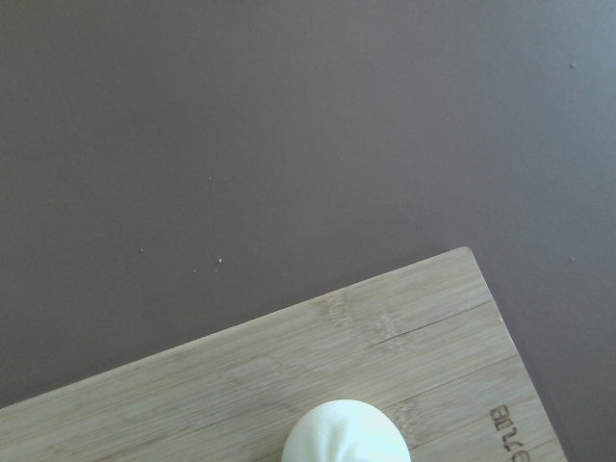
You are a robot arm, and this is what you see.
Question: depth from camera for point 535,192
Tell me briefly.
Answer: 0.288 metres.

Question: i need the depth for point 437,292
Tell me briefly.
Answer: It's about 0.250 metres away.

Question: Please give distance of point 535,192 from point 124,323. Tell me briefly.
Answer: approx 0.263 metres

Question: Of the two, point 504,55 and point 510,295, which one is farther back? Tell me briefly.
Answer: Looks like point 504,55.

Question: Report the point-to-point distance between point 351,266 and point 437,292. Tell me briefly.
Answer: About 0.051 metres apart.

